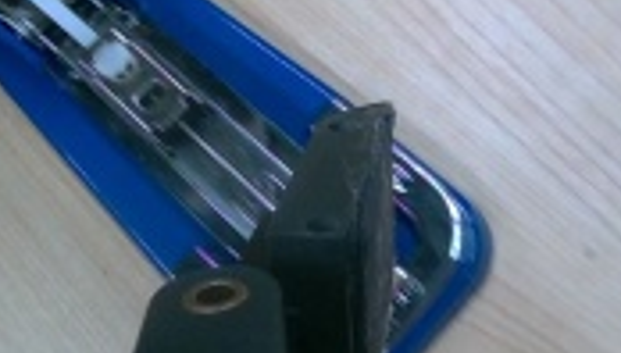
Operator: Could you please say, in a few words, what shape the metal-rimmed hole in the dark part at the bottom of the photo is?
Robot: Round.
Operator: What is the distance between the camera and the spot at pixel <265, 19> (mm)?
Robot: 206mm
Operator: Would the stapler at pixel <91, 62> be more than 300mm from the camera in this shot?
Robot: no
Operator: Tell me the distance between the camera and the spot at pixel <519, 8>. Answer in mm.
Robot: 187mm
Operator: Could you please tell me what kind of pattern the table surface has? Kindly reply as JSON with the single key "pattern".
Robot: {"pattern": "wood grain"}
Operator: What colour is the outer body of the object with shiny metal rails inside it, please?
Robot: The outer body is blue.
